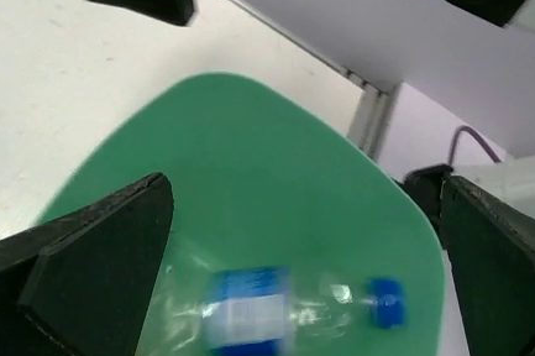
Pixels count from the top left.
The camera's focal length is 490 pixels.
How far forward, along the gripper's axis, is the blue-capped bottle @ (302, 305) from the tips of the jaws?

Around 5.1 cm forward.

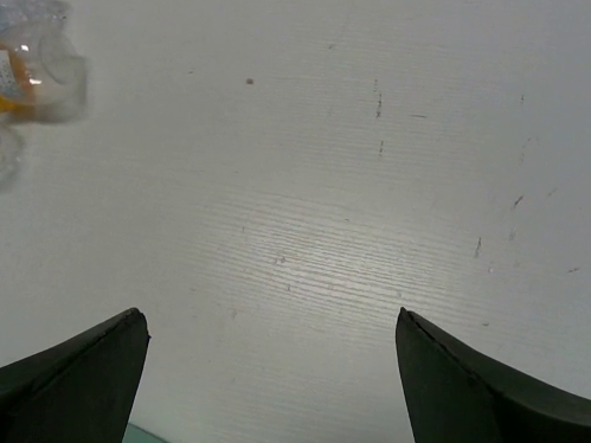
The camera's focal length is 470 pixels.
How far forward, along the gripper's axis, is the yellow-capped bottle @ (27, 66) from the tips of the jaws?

Around 28.6 cm forward.

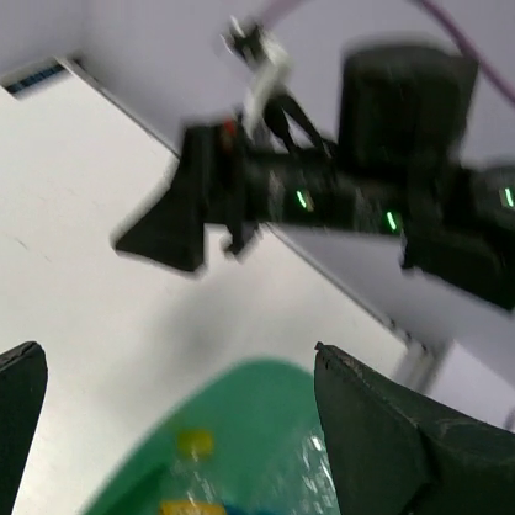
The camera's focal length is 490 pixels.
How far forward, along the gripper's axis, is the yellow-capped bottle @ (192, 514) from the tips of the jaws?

Around 2.7 cm forward.

